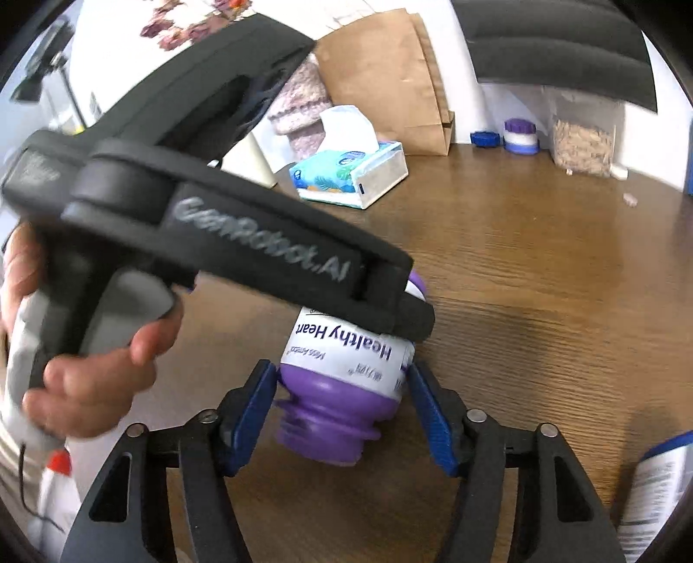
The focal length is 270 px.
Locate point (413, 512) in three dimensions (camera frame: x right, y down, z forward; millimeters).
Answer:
(35, 110, 96)

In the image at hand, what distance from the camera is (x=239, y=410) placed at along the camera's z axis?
78 mm

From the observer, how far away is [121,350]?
0.062 metres

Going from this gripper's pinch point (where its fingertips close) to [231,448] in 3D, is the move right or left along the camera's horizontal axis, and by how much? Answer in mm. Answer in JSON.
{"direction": "left", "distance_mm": 34}

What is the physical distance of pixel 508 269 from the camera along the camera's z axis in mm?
178

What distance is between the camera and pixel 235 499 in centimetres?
12.3

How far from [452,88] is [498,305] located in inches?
15.43

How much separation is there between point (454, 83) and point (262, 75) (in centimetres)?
42.8

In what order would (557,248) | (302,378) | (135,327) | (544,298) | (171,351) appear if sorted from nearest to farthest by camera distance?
(135,327) < (302,378) < (544,298) < (557,248) < (171,351)

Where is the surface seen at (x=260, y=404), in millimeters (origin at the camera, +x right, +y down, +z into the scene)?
(-32, 43, 93)

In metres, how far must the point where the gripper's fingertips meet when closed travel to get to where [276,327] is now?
0.108

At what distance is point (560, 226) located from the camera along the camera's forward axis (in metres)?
0.184

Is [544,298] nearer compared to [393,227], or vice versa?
[544,298]

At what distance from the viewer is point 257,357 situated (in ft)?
0.670

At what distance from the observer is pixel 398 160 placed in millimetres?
308

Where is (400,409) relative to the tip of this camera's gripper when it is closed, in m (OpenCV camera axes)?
(0.032, 0.029, 0.011)

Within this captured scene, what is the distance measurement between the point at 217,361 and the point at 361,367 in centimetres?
16.9

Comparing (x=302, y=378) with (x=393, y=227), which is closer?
(x=302, y=378)

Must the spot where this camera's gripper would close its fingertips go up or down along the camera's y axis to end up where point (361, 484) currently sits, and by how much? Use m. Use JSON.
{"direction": "down", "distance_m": 0.065}

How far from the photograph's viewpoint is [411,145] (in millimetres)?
379

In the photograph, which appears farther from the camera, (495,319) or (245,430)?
(495,319)

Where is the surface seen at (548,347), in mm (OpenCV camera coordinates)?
(128, 33, 127)

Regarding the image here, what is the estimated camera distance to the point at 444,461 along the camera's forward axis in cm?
6.6

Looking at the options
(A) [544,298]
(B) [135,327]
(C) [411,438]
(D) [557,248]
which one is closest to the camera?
(B) [135,327]

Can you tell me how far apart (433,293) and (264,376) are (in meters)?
0.136

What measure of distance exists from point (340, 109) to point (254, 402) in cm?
32.9

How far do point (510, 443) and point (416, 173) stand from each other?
1.157ft
